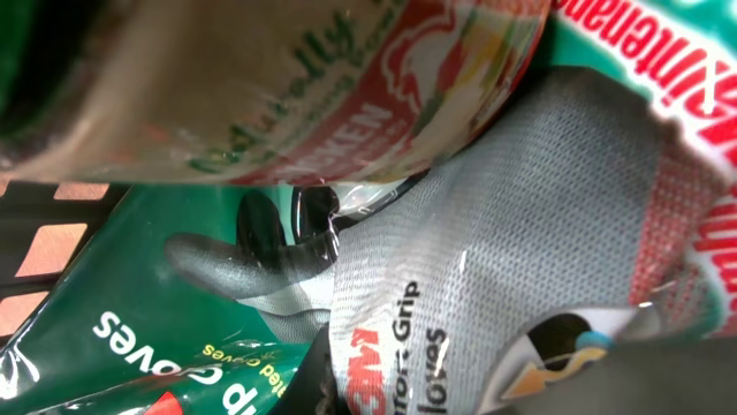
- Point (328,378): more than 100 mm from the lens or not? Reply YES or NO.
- NO
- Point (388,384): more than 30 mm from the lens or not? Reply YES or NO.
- YES
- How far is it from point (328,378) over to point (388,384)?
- approx. 12 mm
